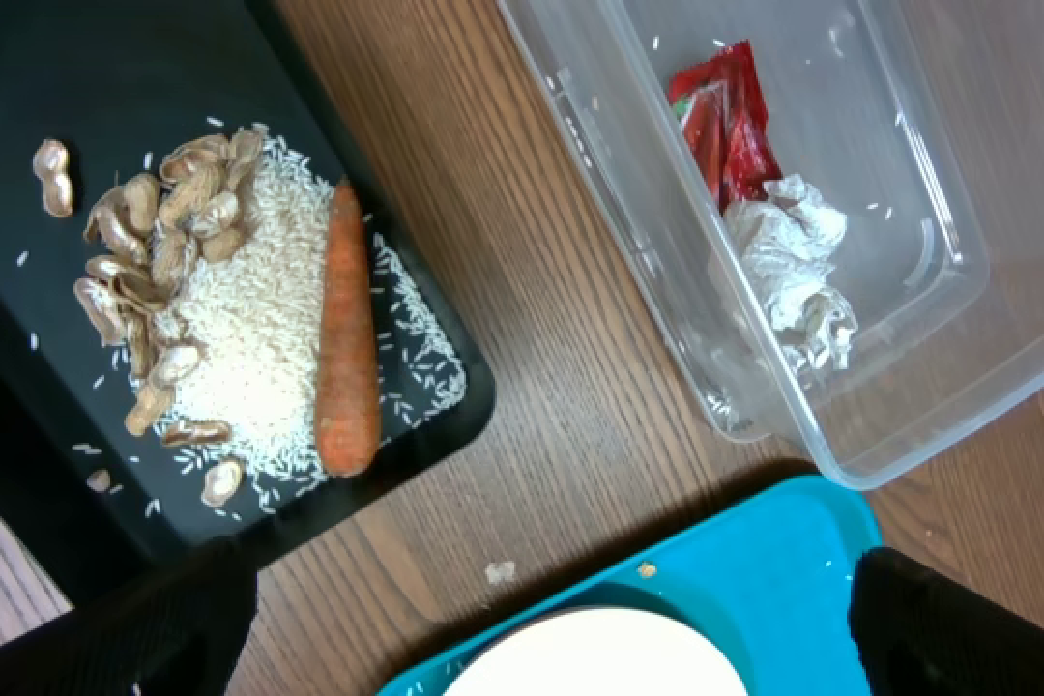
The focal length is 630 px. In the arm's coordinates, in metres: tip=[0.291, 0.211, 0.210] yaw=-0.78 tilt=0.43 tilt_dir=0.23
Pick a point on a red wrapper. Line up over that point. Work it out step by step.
Red wrapper: at (714, 89)
Where the gripper would land: (448, 379)
Error right in the image ≈ 0.120 m
Error up in the image ≈ 0.137 m
Image right, in the arm's axes = (cos(yaw), sin(yaw)) = (cos(-0.78), sin(-0.78)) = (0.711, -0.703)
Image up, in the arm's axes = (-sin(yaw), cos(yaw)) = (0.703, 0.711)
Move = error right × image right + error up × image up = 0.120 × (0.711, -0.703) + 0.137 × (0.703, 0.711) = (0.182, 0.013) m
Goal = tip + move = (0.291, 0.211) + (0.182, 0.013) = (0.473, 0.224) m
Length of the move = √(0.182² + 0.013²) = 0.182 m
Lined up before moving (within 0.02 m)? 0.182 ≥ 0.02, so no
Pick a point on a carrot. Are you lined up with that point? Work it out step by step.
Carrot: at (348, 389)
Where the gripper would land: (448, 379)
Error right in the image ≈ -0.044 m
Error up in the image ≈ 0.000 m
Image right, in the arm's axes = (cos(yaw), sin(yaw)) = (cos(-0.78), sin(-0.78)) = (0.711, -0.703)
Image up, in the arm's axes = (-sin(yaw), cos(yaw)) = (0.703, 0.711)
Move = error right × image right + error up × image up = -0.044 × (0.711, -0.703) + 0.000 × (0.703, 0.711) = (-0.031, 0.031) m
Goal = tip + move = (0.291, 0.211) + (-0.031, 0.031) = (0.260, 0.242) m
Length of the move = √((-0.031)² + 0.031²) = 0.044 m
Lined up (within 0.02 m)? 0.044 ≥ 0.02, so no
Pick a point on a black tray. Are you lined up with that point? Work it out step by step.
Black tray: at (103, 76)
Where the gripper would land: (448, 379)
Error right in the image ≈ -0.140 m
Error up in the image ≈ 0.129 m
Image right, in the arm's axes = (cos(yaw), sin(yaw)) = (cos(-0.78), sin(-0.78)) = (0.711, -0.703)
Image up, in the arm's axes = (-sin(yaw), cos(yaw)) = (0.703, 0.711)
Move = error right × image right + error up × image up = -0.140 × (0.711, -0.703) + 0.129 × (0.703, 0.711) = (-0.009, 0.190) m
Goal = tip + move = (0.291, 0.211) + (-0.009, 0.190) = (0.282, 0.401) m
Length of the move = √((-0.009)² + 0.190²) = 0.190 m
Lined up (within 0.02 m)? 0.190 ≥ 0.02, so no
